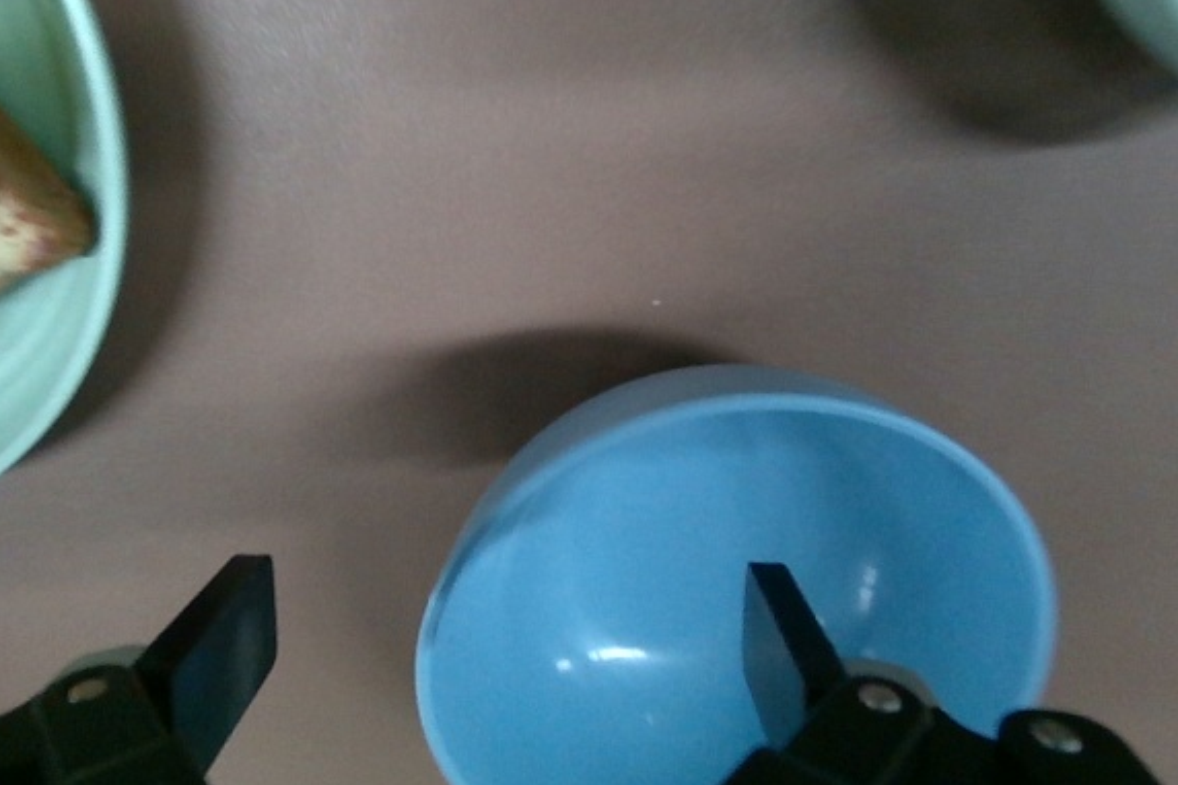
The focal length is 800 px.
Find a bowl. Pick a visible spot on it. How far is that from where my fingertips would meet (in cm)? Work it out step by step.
Where the fingertips would meet: pixel (510, 605), depth: about 16.4 cm
Bowl: pixel (760, 499), depth: about 21.3 cm
Ahead = object depth - fingertip depth = 21.3 - 16.4 = 4.9 cm
Right of the fingertips: about 6.4 cm
Down from the fingertips: about -1.0 cm
Straight-line distance = sqrt(ahead^2 + right^2 + down^2) = sqrt(4.9^2 + 6.4^2 + (-1.0)^2) = 8.1 cm
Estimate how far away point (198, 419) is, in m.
0.205
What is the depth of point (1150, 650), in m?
0.245
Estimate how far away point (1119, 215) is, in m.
0.196
